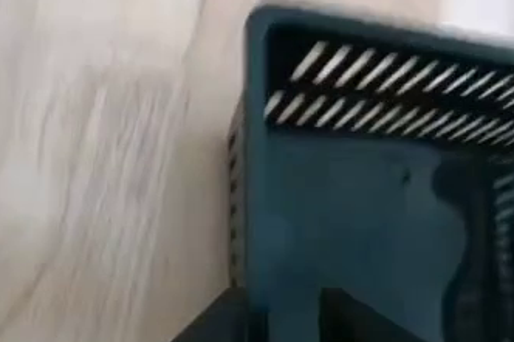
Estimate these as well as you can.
Q: how far is the black basket at (x=463, y=186) off the gripper centerline, left or right, in cm?
A: 7.4 to the right
Q: I'd like the distance from the camera to the black basket at (x=463, y=186). Use cm. Leave out the unit.
A: 17.9
Q: How much do I need to move up or down, in my own frame, to center the gripper on the black basket at (x=463, y=186), in cm?
A: 0.5 up
